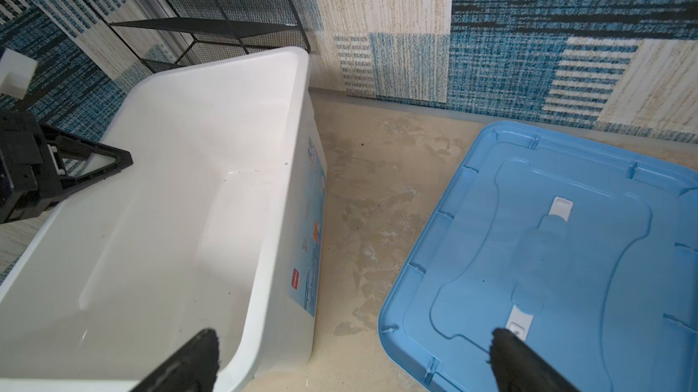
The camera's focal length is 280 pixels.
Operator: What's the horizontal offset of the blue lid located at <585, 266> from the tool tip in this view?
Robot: right: 24.2 cm
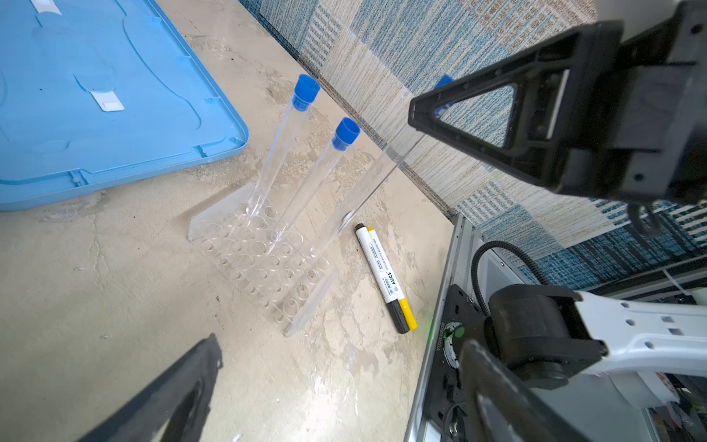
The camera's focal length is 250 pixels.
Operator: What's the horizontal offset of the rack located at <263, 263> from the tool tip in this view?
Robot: left: 7.8 cm
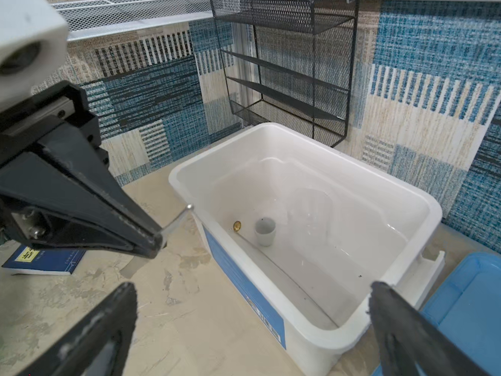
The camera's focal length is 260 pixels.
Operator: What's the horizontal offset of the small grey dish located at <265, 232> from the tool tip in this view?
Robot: right: 2.7 cm
